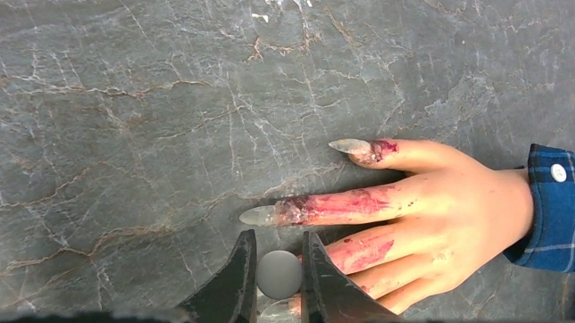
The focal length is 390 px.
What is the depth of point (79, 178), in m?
0.138
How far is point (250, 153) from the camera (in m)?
0.179
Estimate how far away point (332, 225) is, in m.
0.202
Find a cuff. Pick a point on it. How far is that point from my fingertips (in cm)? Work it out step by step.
Where the fingertips would meet: pixel (283, 242), depth ≈ 14.9 cm
Cuff: pixel (545, 251), depth ≈ 24.7 cm
Ahead = object depth - fingertip depth = 24.7 - 14.9 = 9.8 cm
Right of the fingertips ≈ 16.8 cm
Down from the fingertips ≈ 1.8 cm
Total distance = sqrt(ahead^2 + right^2 + down^2) = sqrt(9.8^2 + 16.8^2 + 1.8^2) = 19.5 cm
